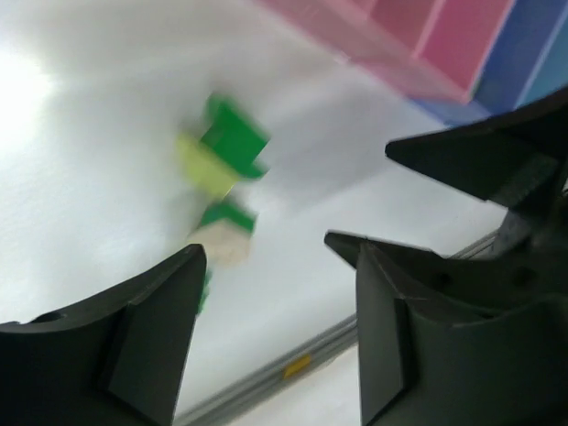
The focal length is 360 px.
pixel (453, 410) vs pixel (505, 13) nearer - Pixel (453, 410)
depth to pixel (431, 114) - 39 centimetres
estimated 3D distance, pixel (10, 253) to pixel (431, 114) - 40 centimetres
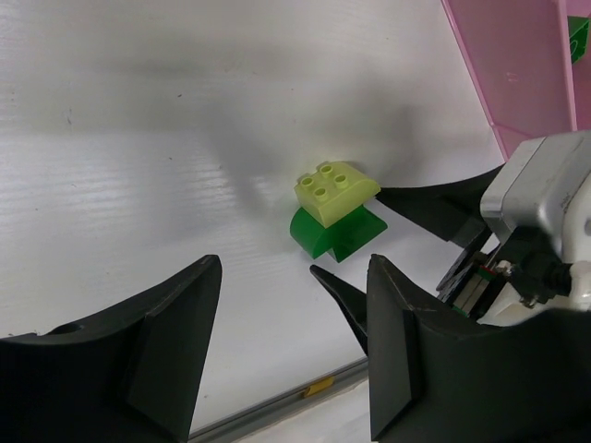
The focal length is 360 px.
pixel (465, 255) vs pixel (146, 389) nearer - Pixel (146, 389)
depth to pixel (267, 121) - 21 centimetres
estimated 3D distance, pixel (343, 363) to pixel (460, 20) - 35 centimetres
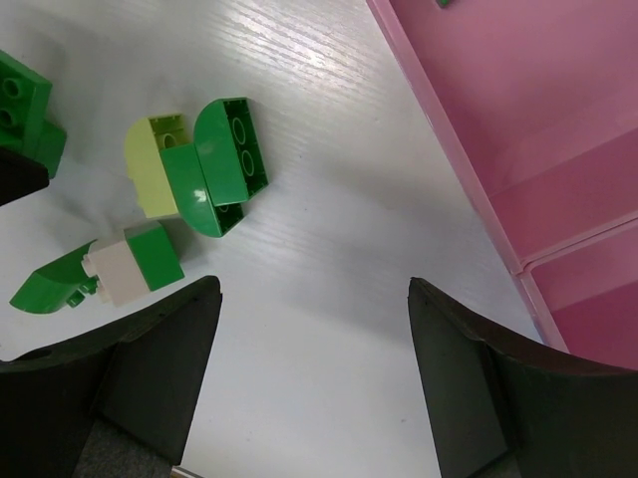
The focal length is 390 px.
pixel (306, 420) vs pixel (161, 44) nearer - Pixel (161, 44)
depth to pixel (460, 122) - 18 centimetres
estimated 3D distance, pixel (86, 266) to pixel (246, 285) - 9 centimetres
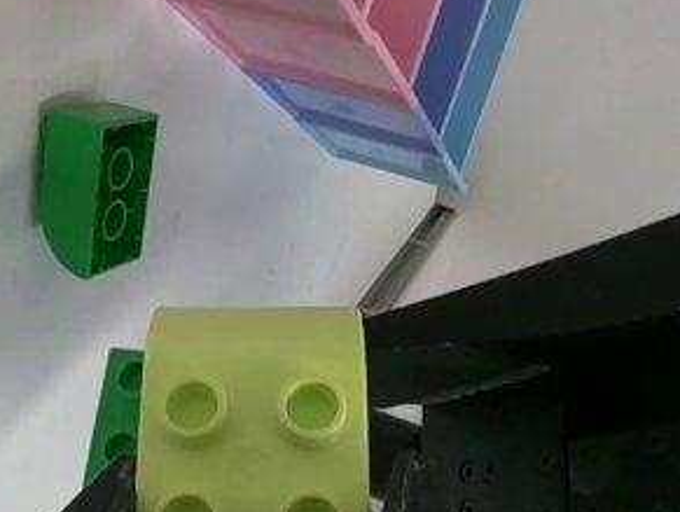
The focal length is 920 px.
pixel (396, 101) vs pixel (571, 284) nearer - Pixel (571, 284)
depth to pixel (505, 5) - 50 centimetres
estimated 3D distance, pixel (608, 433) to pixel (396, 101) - 19 centimetres
